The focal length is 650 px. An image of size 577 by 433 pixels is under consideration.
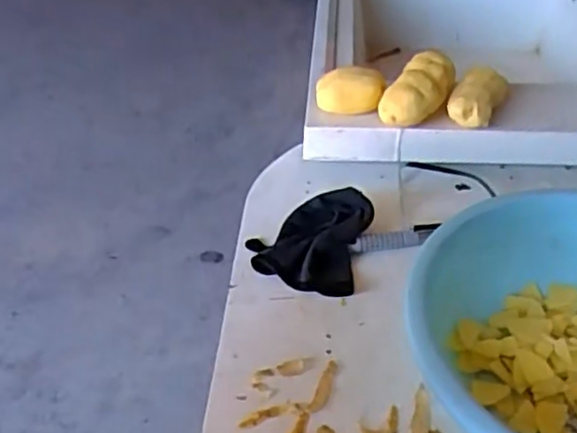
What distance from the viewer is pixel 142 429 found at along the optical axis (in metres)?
1.484

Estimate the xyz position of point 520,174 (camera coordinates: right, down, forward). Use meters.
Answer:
(0.312, -0.056, 0.860)

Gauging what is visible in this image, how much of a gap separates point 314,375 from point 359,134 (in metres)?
0.337

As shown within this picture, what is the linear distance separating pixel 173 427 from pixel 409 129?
974 mm

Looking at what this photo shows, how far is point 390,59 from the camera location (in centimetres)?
144.9

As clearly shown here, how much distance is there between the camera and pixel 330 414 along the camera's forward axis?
60.4 centimetres

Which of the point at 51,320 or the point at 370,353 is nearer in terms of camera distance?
the point at 370,353

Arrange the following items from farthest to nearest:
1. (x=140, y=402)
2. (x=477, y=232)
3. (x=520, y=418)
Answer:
(x=140, y=402) → (x=477, y=232) → (x=520, y=418)

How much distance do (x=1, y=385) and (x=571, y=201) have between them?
147.6cm

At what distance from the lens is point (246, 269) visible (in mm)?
758

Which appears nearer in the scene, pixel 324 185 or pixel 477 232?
pixel 477 232

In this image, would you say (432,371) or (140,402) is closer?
(432,371)

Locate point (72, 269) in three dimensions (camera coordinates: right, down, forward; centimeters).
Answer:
(-63.7, 15.9, 193.8)

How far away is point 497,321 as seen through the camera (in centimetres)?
66.5

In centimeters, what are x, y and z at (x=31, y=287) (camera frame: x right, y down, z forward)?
(-74.2, 20.7, 189.6)

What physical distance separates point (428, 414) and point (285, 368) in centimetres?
14.8

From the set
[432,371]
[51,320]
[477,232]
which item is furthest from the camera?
[51,320]

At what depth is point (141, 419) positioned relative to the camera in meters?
1.510

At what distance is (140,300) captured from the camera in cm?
181.6

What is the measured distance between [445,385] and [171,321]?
52.21 inches

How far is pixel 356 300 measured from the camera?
71.5 cm

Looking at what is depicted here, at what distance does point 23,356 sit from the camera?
66.56 inches

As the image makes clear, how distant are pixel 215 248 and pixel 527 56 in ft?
3.394
